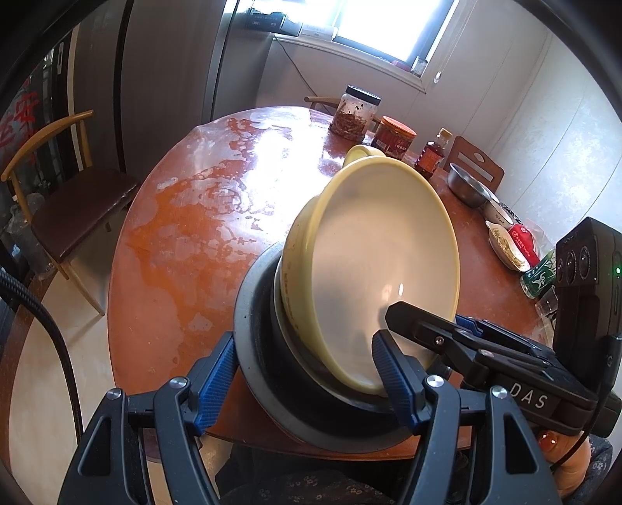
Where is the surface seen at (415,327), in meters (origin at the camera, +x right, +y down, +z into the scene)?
(0.059, 0.031, 0.121)

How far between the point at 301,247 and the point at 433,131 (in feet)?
5.208

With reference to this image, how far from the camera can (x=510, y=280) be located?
416mm

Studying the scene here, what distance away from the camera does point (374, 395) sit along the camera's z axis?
0.105m

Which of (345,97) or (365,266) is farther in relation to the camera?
(345,97)

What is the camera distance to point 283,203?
0.981 feet

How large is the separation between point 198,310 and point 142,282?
0.063m

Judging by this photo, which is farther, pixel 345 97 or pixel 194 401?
pixel 345 97

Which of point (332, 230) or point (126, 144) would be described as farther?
point (126, 144)

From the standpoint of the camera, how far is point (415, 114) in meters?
1.106

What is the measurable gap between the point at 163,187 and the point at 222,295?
18.0cm

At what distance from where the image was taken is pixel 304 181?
348mm

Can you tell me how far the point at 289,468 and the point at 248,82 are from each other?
1424mm

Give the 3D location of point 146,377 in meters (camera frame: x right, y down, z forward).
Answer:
(-0.122, 0.080, 0.136)

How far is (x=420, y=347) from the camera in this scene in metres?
0.133

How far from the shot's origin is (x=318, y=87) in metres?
1.069

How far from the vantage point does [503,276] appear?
0.409 meters
